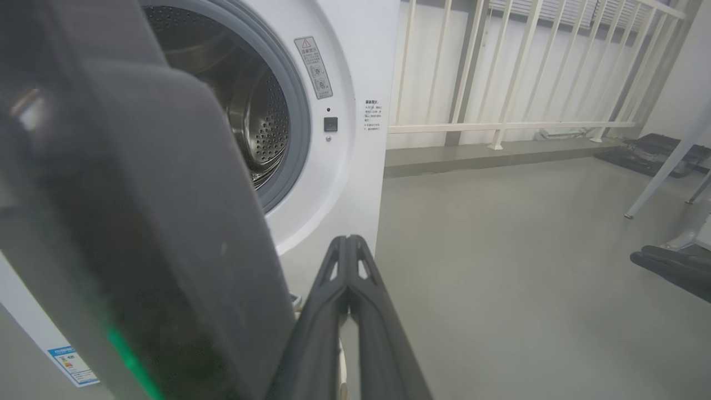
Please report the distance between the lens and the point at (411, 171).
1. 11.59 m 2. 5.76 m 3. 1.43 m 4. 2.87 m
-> 3. 1.43 m
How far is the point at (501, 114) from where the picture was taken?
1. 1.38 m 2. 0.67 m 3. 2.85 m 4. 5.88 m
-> 1. 1.38 m
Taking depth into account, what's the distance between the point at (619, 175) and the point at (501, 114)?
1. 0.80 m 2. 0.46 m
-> 1. 0.80 m
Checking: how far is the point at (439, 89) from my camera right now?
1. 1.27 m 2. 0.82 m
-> 1. 1.27 m
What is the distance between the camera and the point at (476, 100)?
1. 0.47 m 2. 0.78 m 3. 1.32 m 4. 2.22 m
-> 3. 1.32 m
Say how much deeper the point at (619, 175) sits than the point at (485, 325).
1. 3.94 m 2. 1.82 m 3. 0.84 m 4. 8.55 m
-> 3. 0.84 m
